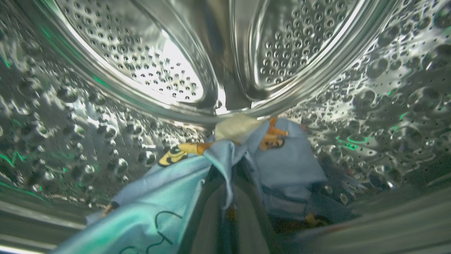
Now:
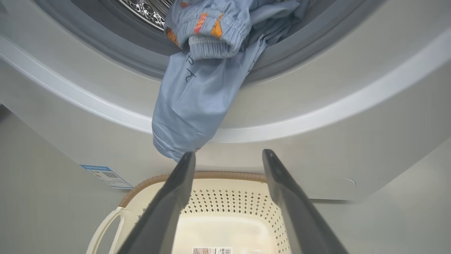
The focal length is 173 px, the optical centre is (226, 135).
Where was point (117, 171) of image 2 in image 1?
out of view
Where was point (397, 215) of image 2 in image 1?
out of view
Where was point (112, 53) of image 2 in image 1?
out of view
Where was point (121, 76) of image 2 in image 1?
out of view
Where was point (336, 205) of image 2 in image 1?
out of view
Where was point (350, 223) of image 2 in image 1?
out of view
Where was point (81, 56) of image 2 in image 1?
out of view
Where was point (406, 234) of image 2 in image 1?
out of view
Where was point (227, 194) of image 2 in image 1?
out of view
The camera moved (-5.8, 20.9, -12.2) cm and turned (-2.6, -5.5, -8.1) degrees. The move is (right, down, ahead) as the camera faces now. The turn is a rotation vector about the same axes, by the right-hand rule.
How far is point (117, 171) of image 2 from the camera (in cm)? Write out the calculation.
Match in image 1: out of view, so can't triangulate
Estimated depth ≈ 36.8 cm
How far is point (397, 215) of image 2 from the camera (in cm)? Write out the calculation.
Match in image 1: out of view, so can't triangulate
Estimated depth ≈ 41.9 cm
